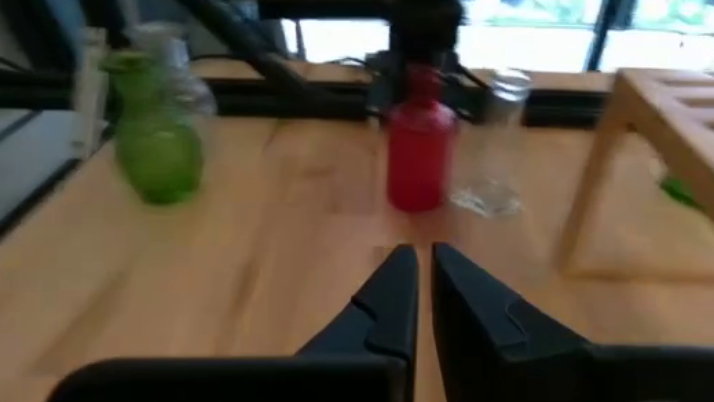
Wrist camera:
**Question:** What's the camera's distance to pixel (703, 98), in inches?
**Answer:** Roughly 8.9 inches.

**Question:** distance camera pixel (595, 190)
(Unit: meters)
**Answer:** I'd say 0.301 meters.

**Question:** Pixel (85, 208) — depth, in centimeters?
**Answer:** About 43.5 centimeters.

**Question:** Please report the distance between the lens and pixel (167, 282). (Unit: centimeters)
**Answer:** About 35.9 centimeters.

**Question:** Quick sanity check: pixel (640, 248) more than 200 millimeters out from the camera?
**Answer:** yes

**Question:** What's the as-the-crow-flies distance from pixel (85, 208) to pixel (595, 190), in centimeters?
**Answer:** approx 44.3 centimeters

